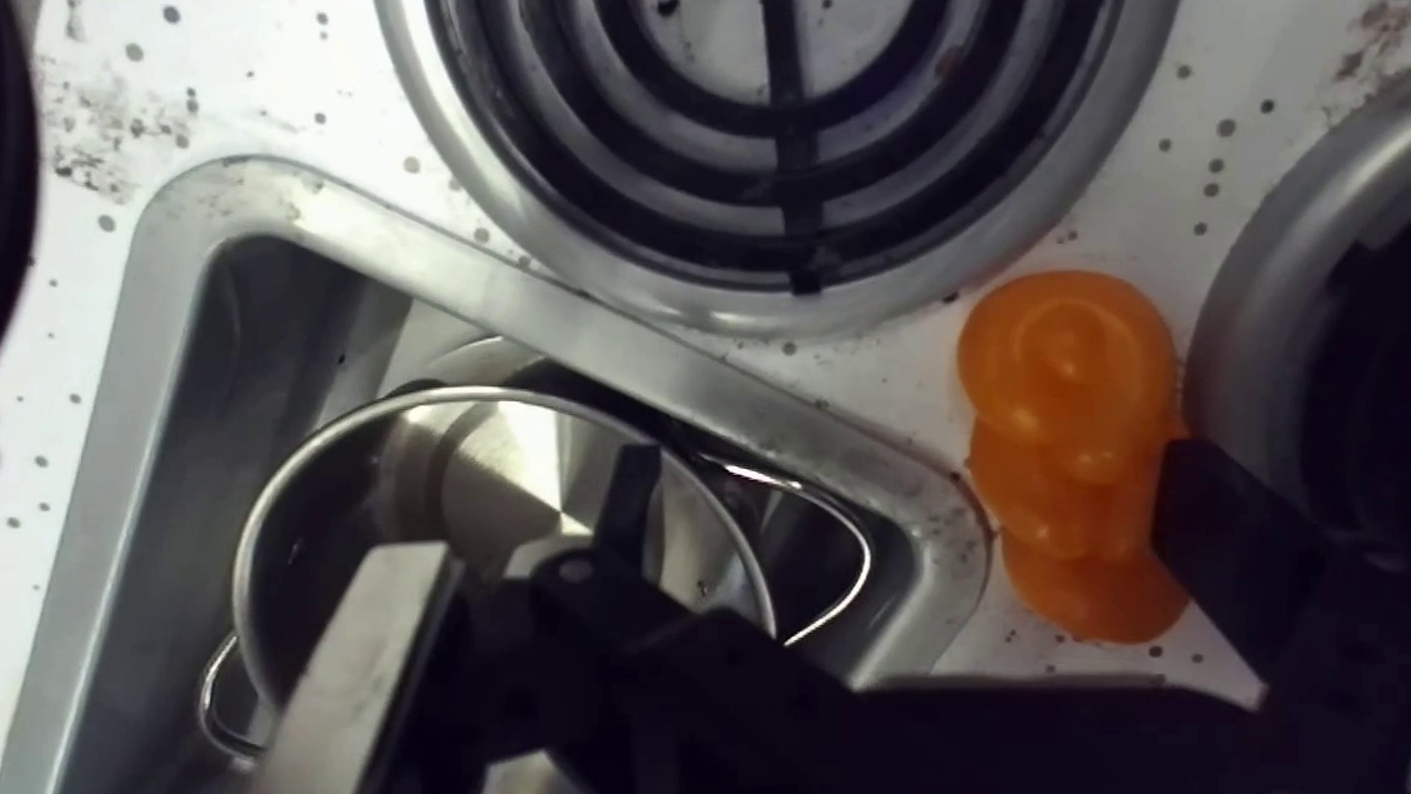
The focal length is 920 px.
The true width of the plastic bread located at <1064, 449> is 3.4cm.
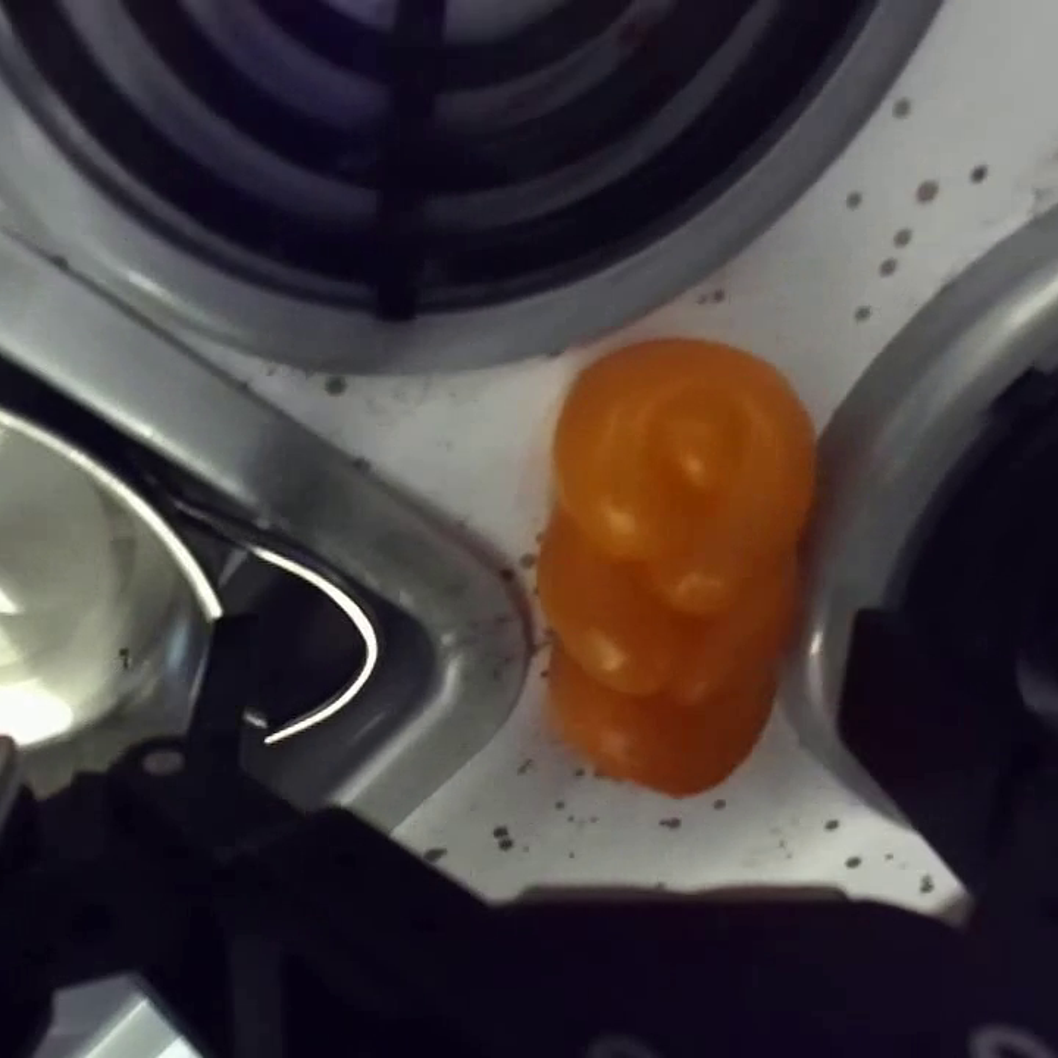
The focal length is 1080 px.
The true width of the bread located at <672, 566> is 3.7cm.
